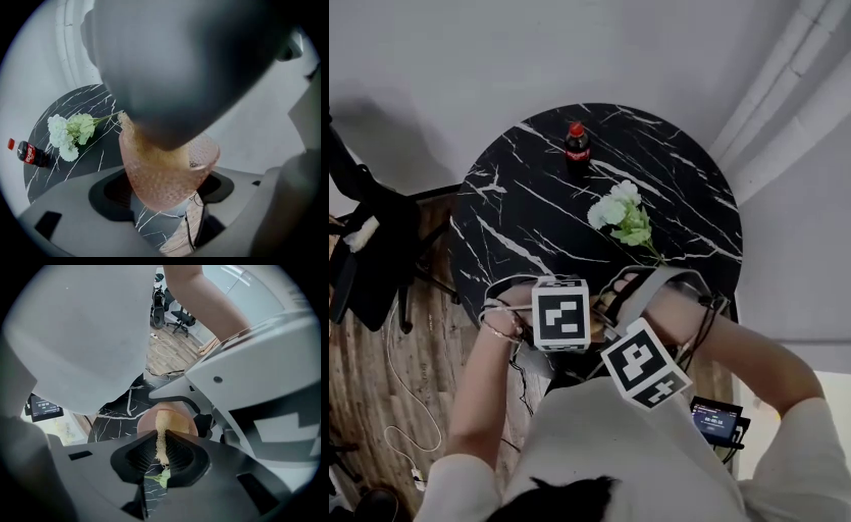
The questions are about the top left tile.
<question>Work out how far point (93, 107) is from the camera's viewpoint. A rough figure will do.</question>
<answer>10 in or so.</answer>
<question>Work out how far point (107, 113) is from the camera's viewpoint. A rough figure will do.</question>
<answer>10 in or so.</answer>
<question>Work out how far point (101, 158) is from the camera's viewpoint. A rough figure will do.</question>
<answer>7 in or so.</answer>
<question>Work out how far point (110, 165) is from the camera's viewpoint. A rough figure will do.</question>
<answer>7 in or so.</answer>
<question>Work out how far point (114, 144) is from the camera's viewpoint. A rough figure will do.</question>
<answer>9 in or so.</answer>
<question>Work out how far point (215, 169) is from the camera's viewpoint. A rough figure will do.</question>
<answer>3 in or so.</answer>
